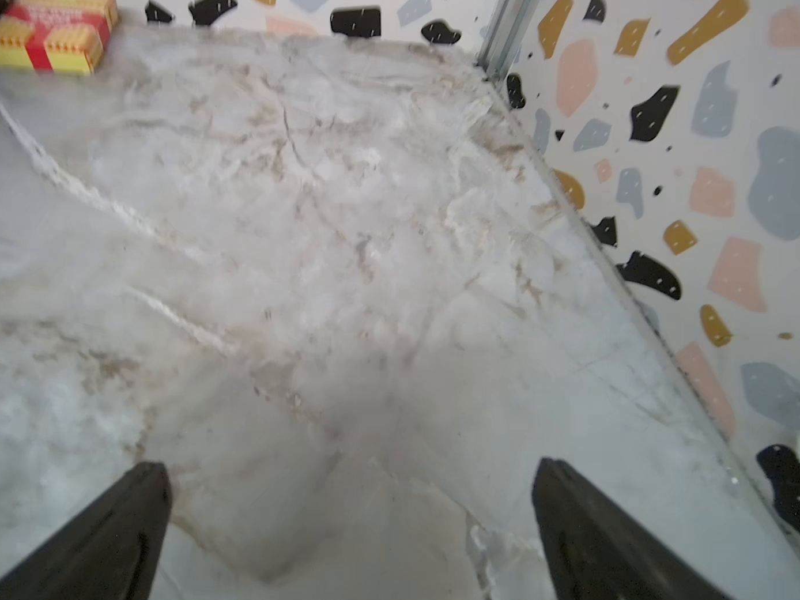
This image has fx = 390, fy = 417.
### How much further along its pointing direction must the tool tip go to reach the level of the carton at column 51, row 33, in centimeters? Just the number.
26.9

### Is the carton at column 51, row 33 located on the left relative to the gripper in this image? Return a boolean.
True

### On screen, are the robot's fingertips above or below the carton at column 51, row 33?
Below

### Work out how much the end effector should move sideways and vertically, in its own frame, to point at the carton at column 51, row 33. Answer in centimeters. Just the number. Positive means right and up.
-23.2, 10.0

